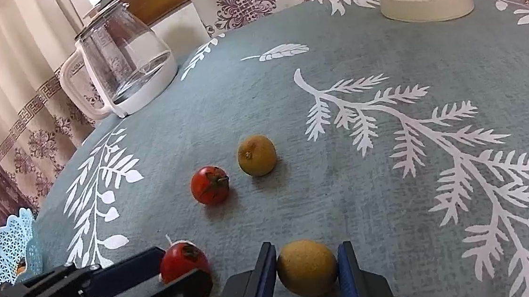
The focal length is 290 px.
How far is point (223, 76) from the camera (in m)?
0.344
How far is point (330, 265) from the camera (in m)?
0.116
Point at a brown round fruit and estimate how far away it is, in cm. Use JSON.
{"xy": [307, 268], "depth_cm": 11.3}
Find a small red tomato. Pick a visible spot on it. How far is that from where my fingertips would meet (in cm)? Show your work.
Where the fingertips would meet: pixel (309, 256), depth: about 12.9 cm
Small red tomato: pixel (210, 187), depth: about 18.3 cm
Forward = object depth - fingertip depth = 18.3 - 12.9 = 5.4 cm
Right of the fingertips: about -6.4 cm
Down from the fingertips: about -2.9 cm
Straight-line distance = sqrt(forward^2 + right^2 + down^2) = sqrt(5.4^2 + (-6.4)^2 + (-2.9)^2) = 8.9 cm
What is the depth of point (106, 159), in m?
0.337
